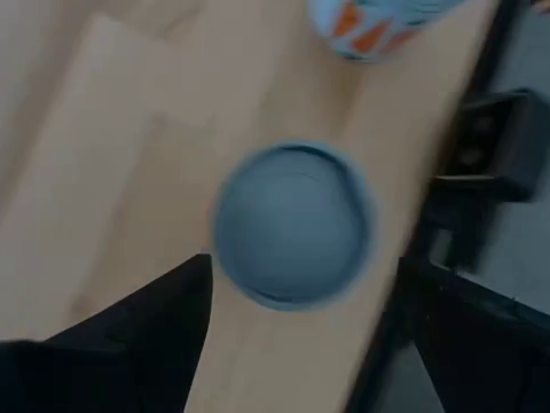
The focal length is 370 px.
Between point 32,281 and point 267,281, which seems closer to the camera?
point 267,281

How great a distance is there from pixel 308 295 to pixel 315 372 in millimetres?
86

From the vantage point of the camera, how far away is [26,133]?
17.8 cm

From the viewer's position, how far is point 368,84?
0.690 ft

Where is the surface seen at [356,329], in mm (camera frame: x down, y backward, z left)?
(70, -210, -47)

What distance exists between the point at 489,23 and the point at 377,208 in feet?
0.441

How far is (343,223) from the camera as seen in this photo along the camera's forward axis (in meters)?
0.151

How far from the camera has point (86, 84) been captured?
183 mm

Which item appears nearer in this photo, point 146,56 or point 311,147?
point 311,147

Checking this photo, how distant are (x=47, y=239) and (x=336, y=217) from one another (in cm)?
13.9

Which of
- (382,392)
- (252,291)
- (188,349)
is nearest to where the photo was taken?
(188,349)

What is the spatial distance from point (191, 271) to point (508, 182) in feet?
0.486

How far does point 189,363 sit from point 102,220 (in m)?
0.122

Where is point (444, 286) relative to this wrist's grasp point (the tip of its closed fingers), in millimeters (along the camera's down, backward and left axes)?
(-2, 26, -28)

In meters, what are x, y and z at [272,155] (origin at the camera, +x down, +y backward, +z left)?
(-0.020, -0.146, 0.001)

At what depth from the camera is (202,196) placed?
0.194 meters

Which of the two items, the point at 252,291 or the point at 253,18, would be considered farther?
the point at 253,18

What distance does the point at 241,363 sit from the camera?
198 millimetres

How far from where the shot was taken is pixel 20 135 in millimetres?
178

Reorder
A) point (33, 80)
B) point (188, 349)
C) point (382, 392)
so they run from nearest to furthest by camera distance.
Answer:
point (188, 349) → point (33, 80) → point (382, 392)

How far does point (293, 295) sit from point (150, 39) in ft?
0.478

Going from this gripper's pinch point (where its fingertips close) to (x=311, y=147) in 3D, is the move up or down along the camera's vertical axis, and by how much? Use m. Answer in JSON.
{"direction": "up", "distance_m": 0.043}

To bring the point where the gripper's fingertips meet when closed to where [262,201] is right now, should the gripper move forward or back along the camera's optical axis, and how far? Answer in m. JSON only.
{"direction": "forward", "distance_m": 0.036}

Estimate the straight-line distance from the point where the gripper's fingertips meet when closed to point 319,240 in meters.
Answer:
0.041

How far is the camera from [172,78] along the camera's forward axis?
0.626 feet

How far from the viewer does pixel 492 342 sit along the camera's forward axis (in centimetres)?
6.8

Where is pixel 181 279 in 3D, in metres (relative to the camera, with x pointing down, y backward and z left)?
(0.017, -0.085, 0.021)
